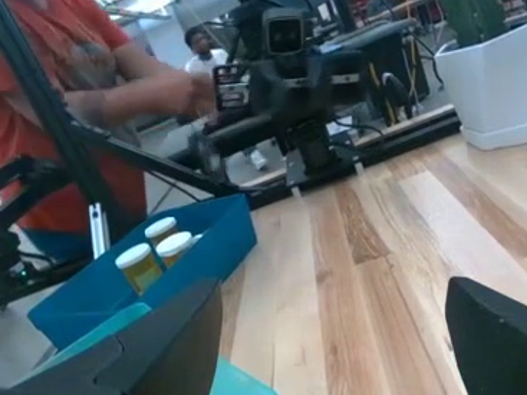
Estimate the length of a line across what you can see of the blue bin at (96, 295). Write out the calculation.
True span: about 29.1 cm
Edges: (29, 317), (250, 221)
Span in pixels = sqrt((250 - 29)^2 + (317 - 221)^2) = 241 px
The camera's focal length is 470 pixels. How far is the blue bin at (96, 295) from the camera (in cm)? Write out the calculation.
Distance = focal length * true span / span in pixels = 470 * 29.1 / 241 = 56.8 cm
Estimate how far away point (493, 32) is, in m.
0.58
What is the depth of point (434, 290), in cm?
40.3
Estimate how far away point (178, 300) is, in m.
0.09
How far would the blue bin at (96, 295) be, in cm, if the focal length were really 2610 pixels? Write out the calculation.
Distance = focal length * true span / span in pixels = 2610 * 29.1 / 241 = 315.1 cm
